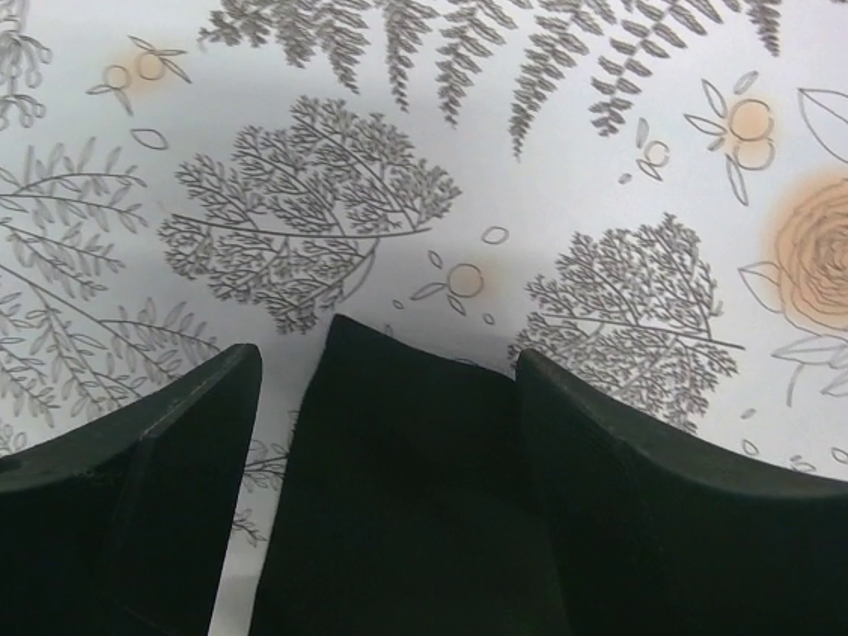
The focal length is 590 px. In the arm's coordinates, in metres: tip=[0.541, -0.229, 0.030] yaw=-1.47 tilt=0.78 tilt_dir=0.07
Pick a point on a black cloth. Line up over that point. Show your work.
Black cloth: at (408, 540)
Going straight down, the gripper lands at: (383, 357)
Offset right in the image: about 0.007 m
Offset up in the image: about -0.052 m
Image right, in the arm's axes = (cos(yaw), sin(yaw)) = (cos(-1.47), sin(-1.47)) = (0.101, -0.995)
Image up, in the arm's axes = (-sin(yaw), cos(yaw)) = (0.995, 0.101)
Move = offset right * image right + offset up * image up = 0.007 * (0.101, -0.995) + (-0.052) * (0.995, 0.101) = (-0.051, -0.012) m
Goal = tip + move = (0.541, -0.229) + (-0.051, -0.012) = (0.490, -0.241) m
Distance to move = sqrt((-0.051)^2 + (-0.012)^2) = 0.052 m
Lined up before the move (within 0.02 m)? 0.052 >= 0.02, so no
